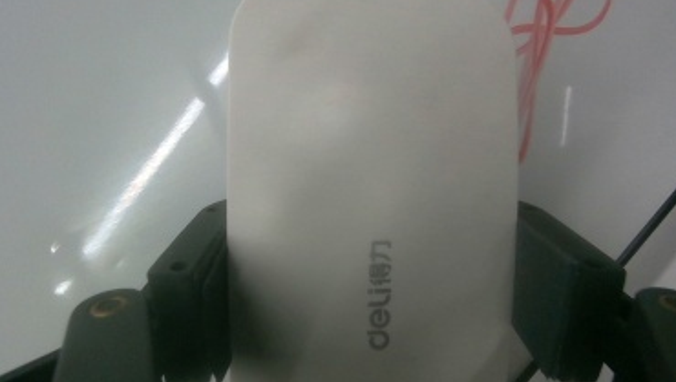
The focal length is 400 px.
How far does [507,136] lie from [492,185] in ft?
0.034

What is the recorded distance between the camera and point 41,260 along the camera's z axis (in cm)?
13.4

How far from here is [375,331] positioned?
0.078 m

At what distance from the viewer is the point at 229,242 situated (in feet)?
0.262

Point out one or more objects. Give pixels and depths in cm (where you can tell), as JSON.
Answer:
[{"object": "eraser", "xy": [371, 207], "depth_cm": 7.8}, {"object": "board", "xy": [79, 90]}, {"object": "red lines", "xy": [554, 24], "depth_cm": 11.5}]

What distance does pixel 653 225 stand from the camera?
121 millimetres

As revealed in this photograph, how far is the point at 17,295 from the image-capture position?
13.4cm

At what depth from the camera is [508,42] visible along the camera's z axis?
7.9 centimetres

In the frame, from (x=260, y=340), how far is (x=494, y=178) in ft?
0.188

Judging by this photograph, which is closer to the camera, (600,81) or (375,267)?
(375,267)

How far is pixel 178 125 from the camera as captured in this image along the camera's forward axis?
0.135 metres

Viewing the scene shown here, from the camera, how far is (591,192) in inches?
4.67

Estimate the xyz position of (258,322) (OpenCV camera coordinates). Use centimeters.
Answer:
(-1.6, 2.7, 7.9)

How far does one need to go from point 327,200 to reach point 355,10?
0.037 m

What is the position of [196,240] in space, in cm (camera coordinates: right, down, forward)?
(-2.8, 1.0, 7.7)

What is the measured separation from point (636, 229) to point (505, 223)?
7.0 cm

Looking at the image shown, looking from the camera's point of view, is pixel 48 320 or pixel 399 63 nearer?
pixel 399 63
